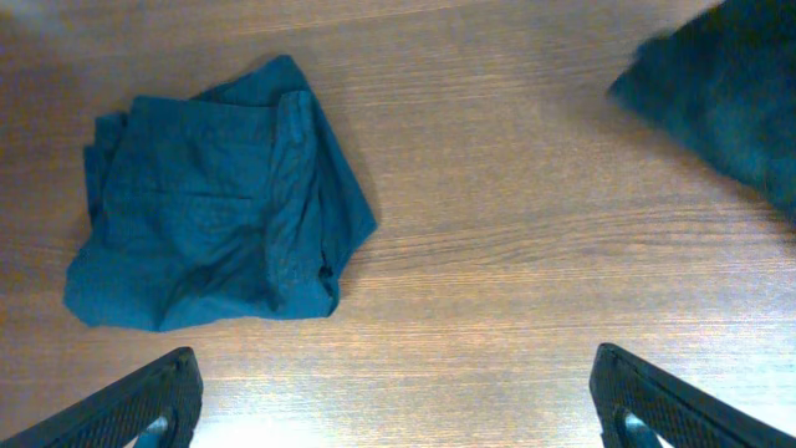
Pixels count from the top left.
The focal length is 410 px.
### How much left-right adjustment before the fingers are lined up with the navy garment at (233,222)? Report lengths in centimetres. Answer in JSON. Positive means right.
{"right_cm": -16.7}

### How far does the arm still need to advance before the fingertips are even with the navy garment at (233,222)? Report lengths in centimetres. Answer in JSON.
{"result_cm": 29.4}

